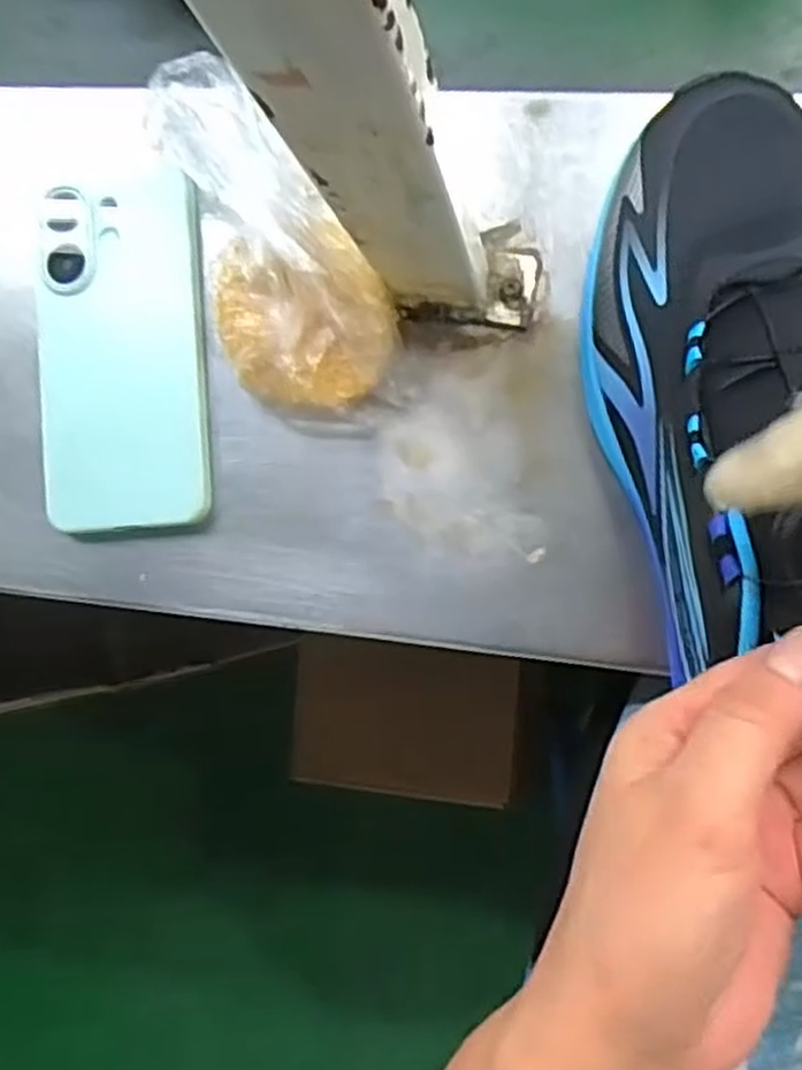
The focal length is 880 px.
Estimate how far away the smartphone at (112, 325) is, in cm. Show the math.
Edge pixels: (114, 169), (130, 529)
True size across the line of sight ≈ 16.4 cm
Size in pixels = sqrt((130 - 114)^2 + (529 - 169)^2) = 360 px
Depth = focal length * true size / size in pixels = 880 * 16.4 / 360 = 40.1 cm
